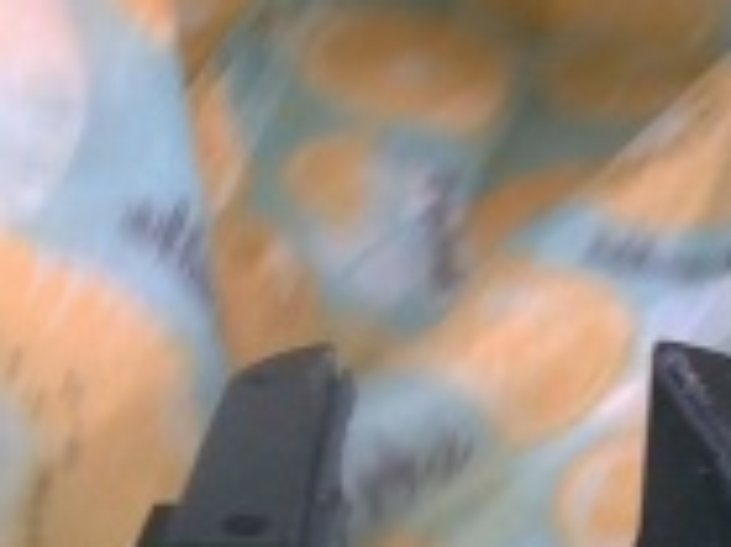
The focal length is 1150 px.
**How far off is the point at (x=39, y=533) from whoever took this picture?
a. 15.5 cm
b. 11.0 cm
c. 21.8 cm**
b

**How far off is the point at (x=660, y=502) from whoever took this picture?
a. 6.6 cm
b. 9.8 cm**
b

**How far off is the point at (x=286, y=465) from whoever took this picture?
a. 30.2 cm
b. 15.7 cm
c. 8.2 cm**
c

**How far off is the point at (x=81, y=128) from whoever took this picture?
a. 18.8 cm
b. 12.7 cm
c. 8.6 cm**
b

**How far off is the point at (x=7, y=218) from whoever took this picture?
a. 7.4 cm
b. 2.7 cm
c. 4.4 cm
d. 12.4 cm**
d

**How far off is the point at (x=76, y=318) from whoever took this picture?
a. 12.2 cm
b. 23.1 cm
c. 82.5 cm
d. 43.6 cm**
a

